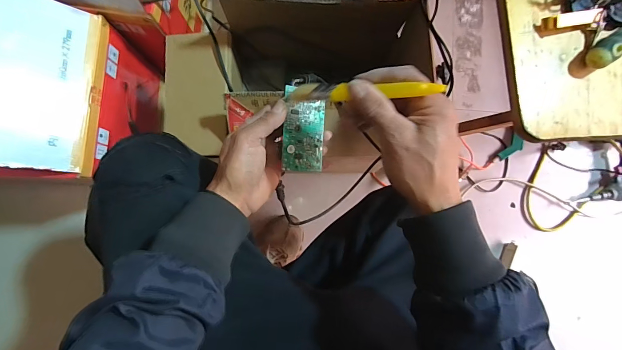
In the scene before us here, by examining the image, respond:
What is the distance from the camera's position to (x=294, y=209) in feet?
2.973

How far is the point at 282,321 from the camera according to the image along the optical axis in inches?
15.55

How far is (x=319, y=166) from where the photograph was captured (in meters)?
0.411

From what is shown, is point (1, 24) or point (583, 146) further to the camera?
point (583, 146)

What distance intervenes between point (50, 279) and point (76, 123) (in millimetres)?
518

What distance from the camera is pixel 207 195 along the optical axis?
1.163 ft

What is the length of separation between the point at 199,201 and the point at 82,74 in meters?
0.396

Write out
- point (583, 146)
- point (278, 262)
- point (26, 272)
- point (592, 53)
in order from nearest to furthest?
point (592, 53), point (278, 262), point (26, 272), point (583, 146)

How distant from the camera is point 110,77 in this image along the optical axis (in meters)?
0.631

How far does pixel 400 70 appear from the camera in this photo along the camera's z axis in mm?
292

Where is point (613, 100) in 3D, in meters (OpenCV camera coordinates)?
(0.315, -0.077, 0.326)

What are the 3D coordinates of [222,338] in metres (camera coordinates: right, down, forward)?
(-0.100, 0.188, 0.384)

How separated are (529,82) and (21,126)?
2.255ft

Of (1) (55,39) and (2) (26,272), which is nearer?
(1) (55,39)

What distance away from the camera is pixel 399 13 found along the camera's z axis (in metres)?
0.545

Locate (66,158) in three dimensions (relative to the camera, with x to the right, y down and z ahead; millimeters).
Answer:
(-395, -26, 551)

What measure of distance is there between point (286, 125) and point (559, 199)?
0.859 metres

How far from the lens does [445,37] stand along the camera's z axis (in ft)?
3.009

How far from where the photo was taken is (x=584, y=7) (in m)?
0.328

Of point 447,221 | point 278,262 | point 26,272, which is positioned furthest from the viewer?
point 26,272

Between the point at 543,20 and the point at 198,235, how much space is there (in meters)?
0.410

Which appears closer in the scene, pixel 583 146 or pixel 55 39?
pixel 55 39

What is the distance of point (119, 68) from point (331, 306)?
0.598 m
